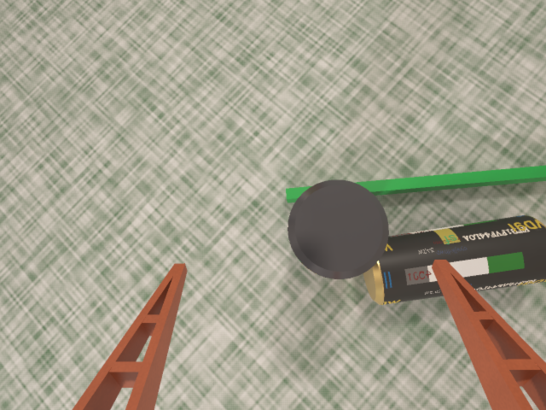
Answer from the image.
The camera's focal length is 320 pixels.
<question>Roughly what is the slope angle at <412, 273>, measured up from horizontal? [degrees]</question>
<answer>9°</answer>
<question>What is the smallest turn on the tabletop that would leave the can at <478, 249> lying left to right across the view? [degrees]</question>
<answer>9°</answer>
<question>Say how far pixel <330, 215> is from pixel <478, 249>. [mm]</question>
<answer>140 mm</answer>
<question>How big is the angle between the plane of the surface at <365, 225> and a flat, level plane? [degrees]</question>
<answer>0°</answer>
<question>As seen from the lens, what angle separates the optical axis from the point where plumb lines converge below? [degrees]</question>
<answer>11°</answer>
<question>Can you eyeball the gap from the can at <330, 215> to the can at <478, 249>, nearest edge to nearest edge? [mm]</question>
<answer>5 mm</answer>
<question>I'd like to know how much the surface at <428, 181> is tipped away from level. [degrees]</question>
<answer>0°</answer>
